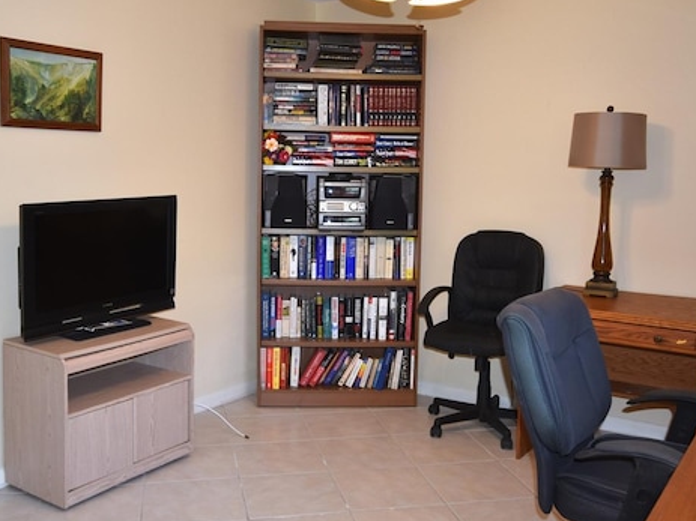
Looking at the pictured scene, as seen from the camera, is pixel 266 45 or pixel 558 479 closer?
pixel 558 479

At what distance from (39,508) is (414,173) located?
2595mm

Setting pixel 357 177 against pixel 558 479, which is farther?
pixel 357 177

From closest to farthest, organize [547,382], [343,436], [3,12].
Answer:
1. [547,382]
2. [3,12]
3. [343,436]

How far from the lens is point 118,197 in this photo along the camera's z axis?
3485 mm

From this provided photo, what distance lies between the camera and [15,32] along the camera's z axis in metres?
2.91

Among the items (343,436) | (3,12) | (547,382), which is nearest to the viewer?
(547,382)

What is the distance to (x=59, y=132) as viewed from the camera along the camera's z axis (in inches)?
124

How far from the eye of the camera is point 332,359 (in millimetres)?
4326

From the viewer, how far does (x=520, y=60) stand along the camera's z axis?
407 centimetres

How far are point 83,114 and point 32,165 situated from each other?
35 cm

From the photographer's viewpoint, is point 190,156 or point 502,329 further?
point 190,156

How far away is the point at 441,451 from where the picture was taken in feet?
11.9

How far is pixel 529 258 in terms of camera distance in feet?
12.9

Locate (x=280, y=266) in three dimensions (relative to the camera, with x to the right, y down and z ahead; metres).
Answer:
(-0.40, 0.03, 4.18)

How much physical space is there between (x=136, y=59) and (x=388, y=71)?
144cm

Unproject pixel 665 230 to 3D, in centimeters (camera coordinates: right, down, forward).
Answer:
(164, -16, 375)

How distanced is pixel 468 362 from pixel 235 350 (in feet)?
4.66

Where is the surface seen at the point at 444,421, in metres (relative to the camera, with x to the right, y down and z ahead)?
(0.51, 0.85, 3.82)

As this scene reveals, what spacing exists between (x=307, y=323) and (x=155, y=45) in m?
1.77

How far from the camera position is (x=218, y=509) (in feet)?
9.57

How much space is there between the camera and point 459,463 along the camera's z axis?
11.4 ft

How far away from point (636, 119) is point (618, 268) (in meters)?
0.84
